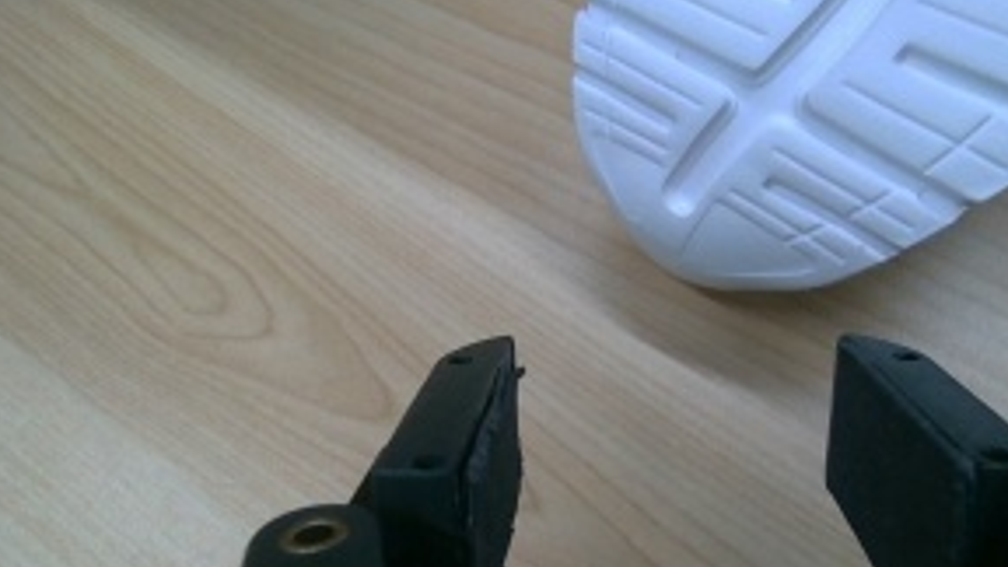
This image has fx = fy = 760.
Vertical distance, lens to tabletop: 0.162 metres
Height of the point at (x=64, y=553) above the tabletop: 0.000 metres
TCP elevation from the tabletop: 0.054 metres
